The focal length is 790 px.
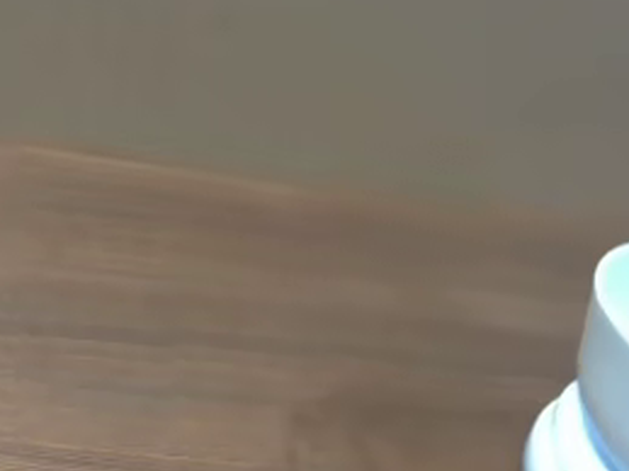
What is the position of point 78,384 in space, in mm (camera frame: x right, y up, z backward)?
(-112, -71, -360)

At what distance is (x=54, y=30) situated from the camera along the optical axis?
55.1 centimetres

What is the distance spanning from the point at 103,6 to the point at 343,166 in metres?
0.222

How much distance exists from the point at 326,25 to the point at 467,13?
0.101 m

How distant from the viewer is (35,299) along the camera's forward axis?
410 mm

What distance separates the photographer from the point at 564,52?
2.036ft

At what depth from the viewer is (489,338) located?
0.485 meters

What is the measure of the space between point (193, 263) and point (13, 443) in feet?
0.618

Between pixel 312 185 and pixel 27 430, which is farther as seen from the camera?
pixel 312 185

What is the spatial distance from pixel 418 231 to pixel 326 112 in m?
0.114

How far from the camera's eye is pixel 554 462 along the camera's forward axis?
0.356m

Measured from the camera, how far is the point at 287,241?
1.765 ft

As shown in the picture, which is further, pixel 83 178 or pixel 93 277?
pixel 83 178

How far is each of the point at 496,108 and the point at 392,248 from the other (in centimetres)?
15.4

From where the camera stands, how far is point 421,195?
2.157ft

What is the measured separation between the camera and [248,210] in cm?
56.7

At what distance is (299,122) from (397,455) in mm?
310

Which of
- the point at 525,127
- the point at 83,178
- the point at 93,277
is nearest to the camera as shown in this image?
the point at 93,277

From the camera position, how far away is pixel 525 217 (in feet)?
2.173

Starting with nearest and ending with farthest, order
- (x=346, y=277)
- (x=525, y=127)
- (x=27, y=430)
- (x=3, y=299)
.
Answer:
(x=27, y=430) < (x=3, y=299) < (x=346, y=277) < (x=525, y=127)

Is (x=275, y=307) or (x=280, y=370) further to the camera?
(x=275, y=307)

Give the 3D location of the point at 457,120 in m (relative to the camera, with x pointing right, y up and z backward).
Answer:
(0.106, 0.088, -0.634)

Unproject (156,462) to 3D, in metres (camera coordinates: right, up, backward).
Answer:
(-0.068, -0.097, -0.328)
